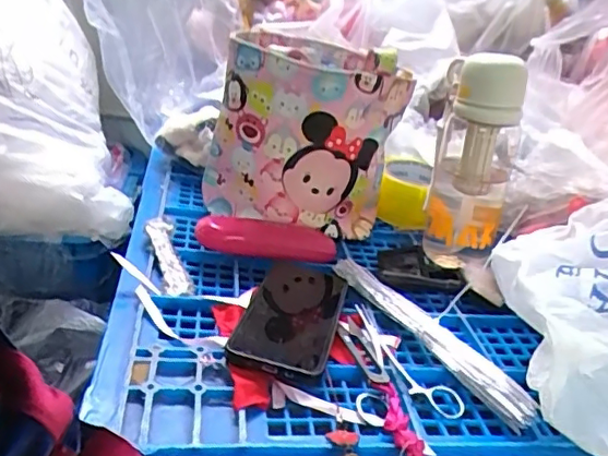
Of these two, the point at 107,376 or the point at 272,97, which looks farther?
the point at 272,97

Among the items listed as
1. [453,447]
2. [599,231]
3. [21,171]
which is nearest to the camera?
[453,447]

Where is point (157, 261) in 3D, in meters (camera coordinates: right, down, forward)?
(-0.141, 0.032, 0.588)

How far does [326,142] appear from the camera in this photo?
62.6cm

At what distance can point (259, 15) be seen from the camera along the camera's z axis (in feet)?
2.894

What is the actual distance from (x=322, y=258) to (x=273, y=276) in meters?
0.071

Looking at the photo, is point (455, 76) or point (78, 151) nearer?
point (455, 76)

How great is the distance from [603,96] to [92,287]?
2.561 feet

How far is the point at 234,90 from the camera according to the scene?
24.47 inches

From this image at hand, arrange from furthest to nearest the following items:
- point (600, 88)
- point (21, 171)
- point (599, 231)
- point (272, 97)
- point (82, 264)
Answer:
1. point (82, 264)
2. point (21, 171)
3. point (600, 88)
4. point (272, 97)
5. point (599, 231)

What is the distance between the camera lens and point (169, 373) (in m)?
0.464

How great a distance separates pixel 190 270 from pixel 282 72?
0.213 metres

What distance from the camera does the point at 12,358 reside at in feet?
1.022

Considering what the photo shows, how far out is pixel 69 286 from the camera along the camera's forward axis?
96.5 cm

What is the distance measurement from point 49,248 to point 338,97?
0.543 metres

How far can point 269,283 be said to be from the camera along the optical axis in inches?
27.06

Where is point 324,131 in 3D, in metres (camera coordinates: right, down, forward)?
(0.021, -0.097, 0.616)

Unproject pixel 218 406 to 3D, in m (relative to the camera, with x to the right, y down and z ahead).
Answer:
(-0.062, 0.130, 0.445)

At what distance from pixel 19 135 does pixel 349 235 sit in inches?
18.51

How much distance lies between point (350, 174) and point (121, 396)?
32.1 cm

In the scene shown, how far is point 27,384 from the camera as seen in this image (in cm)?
30.8

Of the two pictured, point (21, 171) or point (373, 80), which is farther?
point (21, 171)

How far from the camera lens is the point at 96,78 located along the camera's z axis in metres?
1.039
